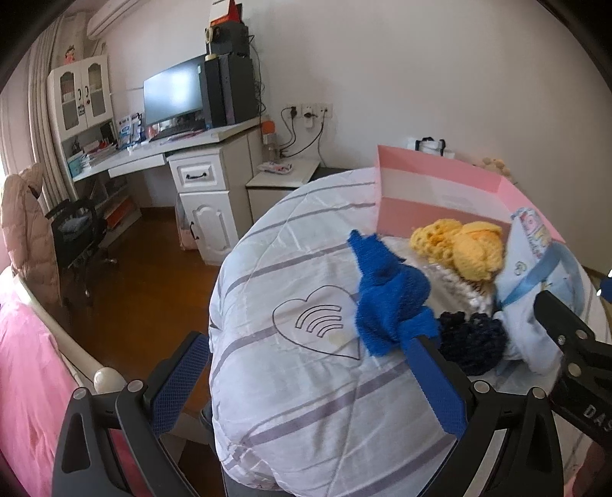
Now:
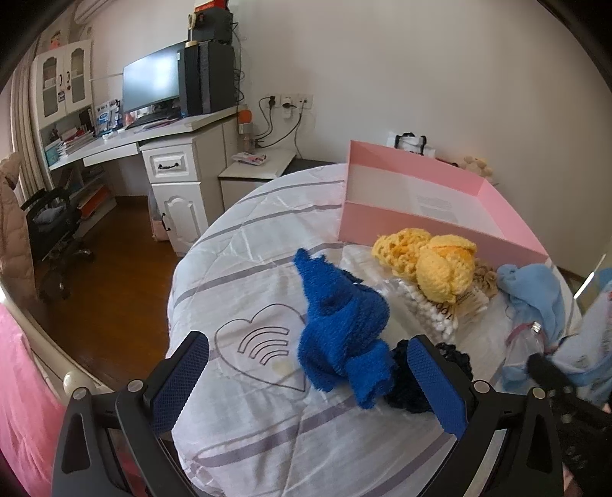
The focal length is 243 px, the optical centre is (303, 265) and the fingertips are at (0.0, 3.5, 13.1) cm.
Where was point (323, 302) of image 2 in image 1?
[378, 272]
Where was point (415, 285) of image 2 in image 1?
[452, 268]
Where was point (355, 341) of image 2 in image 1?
[406, 306]
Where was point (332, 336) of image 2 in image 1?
[386, 302]
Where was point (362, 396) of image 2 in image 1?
[413, 360]
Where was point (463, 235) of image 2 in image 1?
[489, 221]
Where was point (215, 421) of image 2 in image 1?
[273, 392]
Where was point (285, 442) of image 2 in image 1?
[343, 407]
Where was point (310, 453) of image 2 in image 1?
[366, 417]
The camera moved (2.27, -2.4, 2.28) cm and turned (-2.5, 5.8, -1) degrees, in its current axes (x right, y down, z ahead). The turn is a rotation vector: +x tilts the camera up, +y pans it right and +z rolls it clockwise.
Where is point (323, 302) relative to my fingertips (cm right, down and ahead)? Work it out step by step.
In image 1: (378, 272)
Lens distortion: small
Without the rotation = (378, 272) rotated by (2.5, -5.8, 1) degrees = (352, 262)
Shift in y = 262 - 302 = -40 px
Pixels from centre = 262 - 265 = -3 px
Depth = (focal length × move down - pixels from centre × move ahead) / shift = (243 × (-2.4) - (-3) × 2.28) / (-40) = (-583.2 - (-6.84)) / (-40) = -576.36 / (-40) = 14.4 cm
Right of the camera = (x - centre x) × depth / focal length = (323 - 303) × 14.4 / 243 = 1.2 cm
Down from the camera = (y - centre y) × depth / focal length = (302 - 265) × 14.4 / 243 = 2.2 cm
From the fingertips = (right, down, depth) - fingertips = (1.2, 2.2, 14.4) - (0.0, 3.5, 13.1) = (1.2, -1.3, 1.3) cm
Would the fingertips close on that exact spot? no
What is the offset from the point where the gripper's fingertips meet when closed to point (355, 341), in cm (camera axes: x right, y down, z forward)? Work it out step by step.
In image 1: (406, 306)
Lens distortion: small
Without the rotation = (406, 306) rotated by (2.5, -5.8, 1) degrees = (377, 295)
Shift in y = 295 - 341 = -46 px
Pixels from centre = 295 - 265 = 30 px
Depth = (focal length × move down - pixels from centre × move ahead) / shift = (243 × (-2.4) - 30 × 2.28) / (-46) = (-583.2 - 68.4) / (-46) = -651.6 / (-46) = 14.2 cm
Right of the camera ≈ 3.2 cm
Down from the camera ≈ 4.7 cm
From the fingertips = (right, down, depth) - fingertips = (3.2, 4.7, 14.2) - (0.0, 3.5, 13.1) = (3.2, 1.2, 1.1) cm
Would the fingertips close on that exact spot? maybe
